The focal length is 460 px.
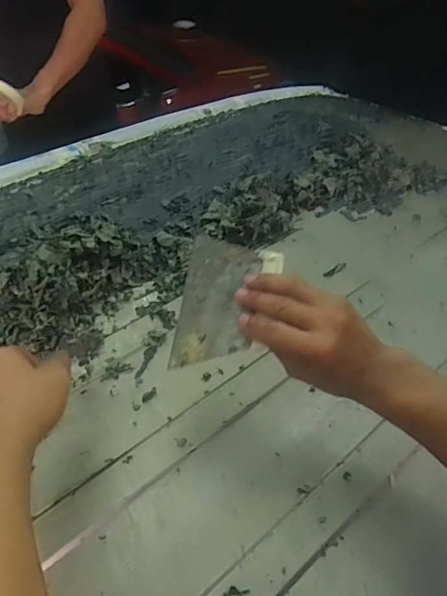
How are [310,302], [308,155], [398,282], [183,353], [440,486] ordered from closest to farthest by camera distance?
[310,302] < [183,353] < [440,486] < [398,282] < [308,155]

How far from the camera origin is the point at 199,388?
0.56 m

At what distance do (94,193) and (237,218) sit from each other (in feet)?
0.91

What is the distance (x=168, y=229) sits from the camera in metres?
0.75

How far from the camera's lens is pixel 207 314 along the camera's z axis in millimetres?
449

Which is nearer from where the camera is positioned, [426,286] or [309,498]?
[309,498]

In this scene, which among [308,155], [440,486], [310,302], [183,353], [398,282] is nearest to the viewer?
[310,302]

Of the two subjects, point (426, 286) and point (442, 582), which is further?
point (426, 286)

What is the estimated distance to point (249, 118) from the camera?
1120mm

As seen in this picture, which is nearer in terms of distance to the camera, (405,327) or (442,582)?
(442,582)

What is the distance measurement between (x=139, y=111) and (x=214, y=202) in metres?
2.18

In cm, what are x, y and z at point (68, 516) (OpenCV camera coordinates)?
(-15.2, 21.4, 45.2)

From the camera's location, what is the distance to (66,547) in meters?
0.43

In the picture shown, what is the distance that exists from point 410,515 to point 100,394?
0.36 m

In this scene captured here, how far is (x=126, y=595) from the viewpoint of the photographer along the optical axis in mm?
413

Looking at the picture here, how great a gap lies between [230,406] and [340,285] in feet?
0.91

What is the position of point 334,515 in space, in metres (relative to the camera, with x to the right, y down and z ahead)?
(0.112, 0.219, 0.466)

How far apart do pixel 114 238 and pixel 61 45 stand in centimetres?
68.4

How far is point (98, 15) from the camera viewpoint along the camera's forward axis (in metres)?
1.11

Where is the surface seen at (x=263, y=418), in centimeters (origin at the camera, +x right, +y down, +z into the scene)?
(4.7, 13.9, 53.5)

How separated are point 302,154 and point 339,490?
70.1cm

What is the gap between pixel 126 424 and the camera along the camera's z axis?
0.53 m

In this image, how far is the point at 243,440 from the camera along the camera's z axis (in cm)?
51.5
